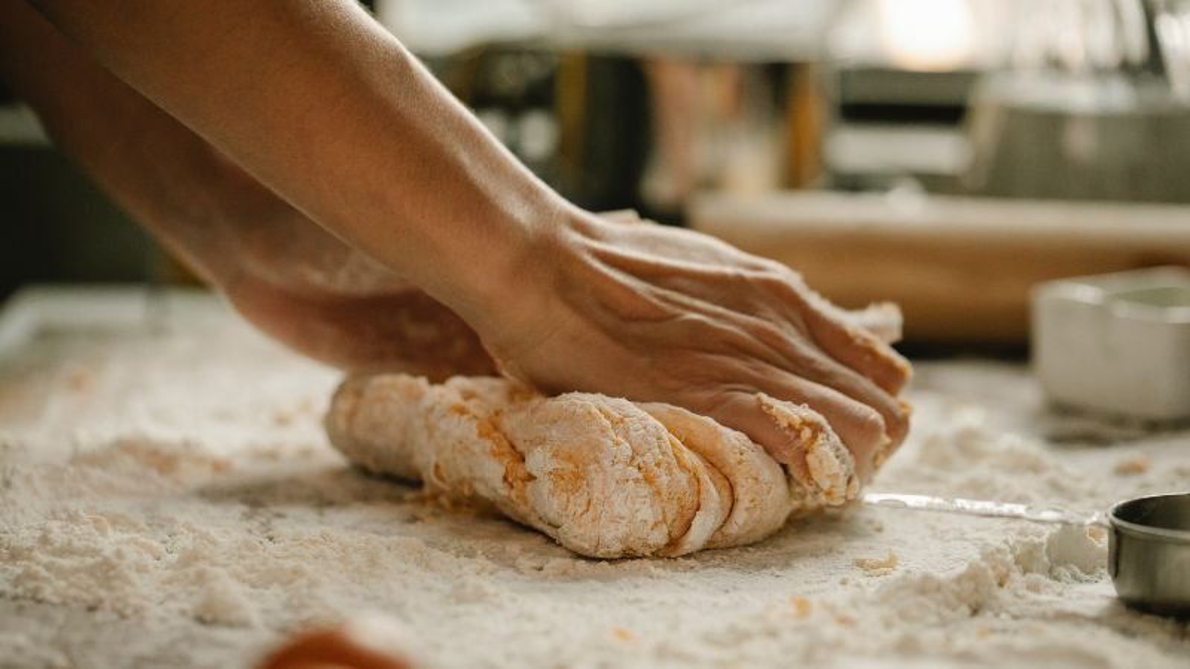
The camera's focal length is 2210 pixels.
Q: Tell me the distance from the viewpoint to the metal utensil handle. Don't use digits.
A: ninety-one centimetres
Q: Verify: point x=747, y=369 has smaller depth from the camera than point x=1114, y=335. (Y/N)
A: Y
Q: what's the real distance the kneaded dough at x=589, y=460 to point x=1187, y=509
Don't use digits.
A: twenty-two centimetres
Q: Please report the distance between the lens and the kneaded dough at x=589, y=460. Don't use digits.
A: eighty-five centimetres
Q: How far is point x=1187, y=509 from where the picture was taken? Don't use digits.
A: eighty-two centimetres
